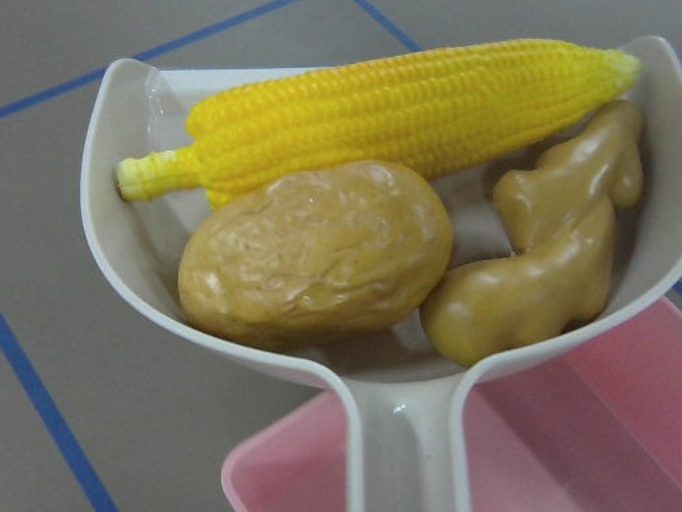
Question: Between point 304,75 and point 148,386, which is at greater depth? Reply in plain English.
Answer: It would be point 148,386.

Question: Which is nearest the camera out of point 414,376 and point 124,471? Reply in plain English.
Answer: Point 414,376 is the nearer one.

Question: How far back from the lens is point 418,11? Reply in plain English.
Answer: That's 58.9 centimeters.

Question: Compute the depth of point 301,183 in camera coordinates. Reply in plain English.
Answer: Looks like 19.6 centimeters.

